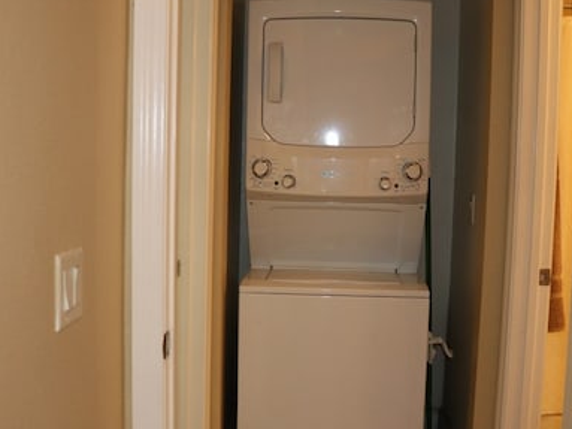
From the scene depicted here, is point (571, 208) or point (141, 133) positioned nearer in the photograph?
point (141, 133)

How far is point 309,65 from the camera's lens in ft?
7.32

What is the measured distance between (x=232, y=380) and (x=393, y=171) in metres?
1.09

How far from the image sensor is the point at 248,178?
2259 mm

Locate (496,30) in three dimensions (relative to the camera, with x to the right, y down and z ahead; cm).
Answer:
(68, -60, 200)

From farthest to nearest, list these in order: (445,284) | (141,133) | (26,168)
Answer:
(445,284) → (141,133) → (26,168)

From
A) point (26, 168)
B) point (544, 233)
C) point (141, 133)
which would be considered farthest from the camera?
point (544, 233)

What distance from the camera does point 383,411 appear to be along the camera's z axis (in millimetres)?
2191

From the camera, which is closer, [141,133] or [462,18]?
[141,133]

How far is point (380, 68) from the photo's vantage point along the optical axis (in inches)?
87.6

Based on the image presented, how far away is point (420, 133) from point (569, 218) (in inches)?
40.6

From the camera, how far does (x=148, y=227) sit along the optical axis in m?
1.10

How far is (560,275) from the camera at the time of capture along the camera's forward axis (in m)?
2.75

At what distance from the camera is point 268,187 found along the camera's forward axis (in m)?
2.26

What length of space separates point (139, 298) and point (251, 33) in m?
1.40

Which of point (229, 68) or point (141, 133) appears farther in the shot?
point (229, 68)

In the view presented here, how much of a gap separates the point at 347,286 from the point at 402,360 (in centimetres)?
32

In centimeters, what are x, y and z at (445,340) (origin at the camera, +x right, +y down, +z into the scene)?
(73, 57, 282)

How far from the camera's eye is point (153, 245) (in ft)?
3.61

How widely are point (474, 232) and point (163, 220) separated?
1456 millimetres

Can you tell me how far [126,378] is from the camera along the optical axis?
1141 mm

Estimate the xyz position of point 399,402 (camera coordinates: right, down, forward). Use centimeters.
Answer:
(40, 66, 218)

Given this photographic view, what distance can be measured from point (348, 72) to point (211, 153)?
0.60m
